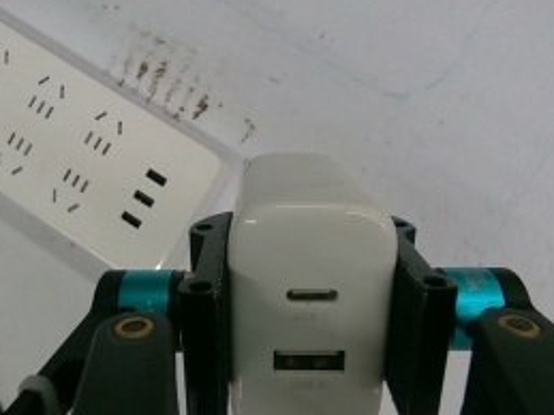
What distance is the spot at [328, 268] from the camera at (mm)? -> 85 millimeters, roughly.
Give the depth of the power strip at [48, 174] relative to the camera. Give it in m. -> Its depth is about 0.265 meters.
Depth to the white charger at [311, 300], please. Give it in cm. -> I'd estimate 8.6 centimeters.
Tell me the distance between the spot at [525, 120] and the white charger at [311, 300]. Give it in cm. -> I'd say 24.2 centimeters.
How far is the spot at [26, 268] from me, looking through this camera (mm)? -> About 293 millimeters from the camera.
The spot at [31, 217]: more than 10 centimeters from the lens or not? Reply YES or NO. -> YES
